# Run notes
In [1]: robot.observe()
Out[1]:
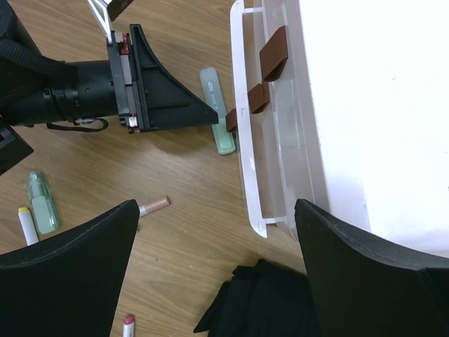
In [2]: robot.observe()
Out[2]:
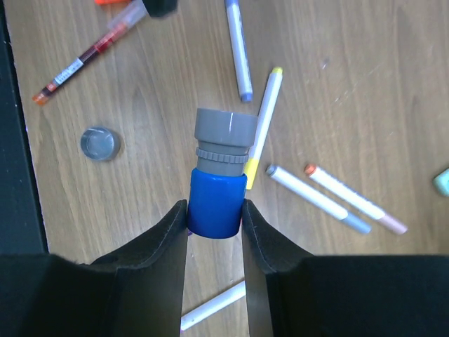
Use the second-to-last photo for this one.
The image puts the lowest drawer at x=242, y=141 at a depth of 29.9 centimeters.
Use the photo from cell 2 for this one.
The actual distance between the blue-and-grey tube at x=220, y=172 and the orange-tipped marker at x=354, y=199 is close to 20.8 centimeters.
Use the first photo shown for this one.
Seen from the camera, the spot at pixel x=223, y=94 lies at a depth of 38.1 centimeters.
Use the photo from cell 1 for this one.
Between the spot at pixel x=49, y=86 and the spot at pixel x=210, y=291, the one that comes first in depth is the spot at pixel x=49, y=86.
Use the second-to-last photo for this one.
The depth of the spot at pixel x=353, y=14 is 13.0 centimeters.
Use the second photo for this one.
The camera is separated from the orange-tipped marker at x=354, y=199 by 28.1 centimeters.
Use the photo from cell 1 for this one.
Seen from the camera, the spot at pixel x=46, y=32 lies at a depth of 39.3 centimeters.
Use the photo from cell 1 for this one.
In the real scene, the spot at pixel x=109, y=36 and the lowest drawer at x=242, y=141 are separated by 16.3 centimeters, point to point.
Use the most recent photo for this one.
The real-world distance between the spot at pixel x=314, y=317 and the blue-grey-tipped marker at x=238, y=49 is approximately 27.2 centimeters.
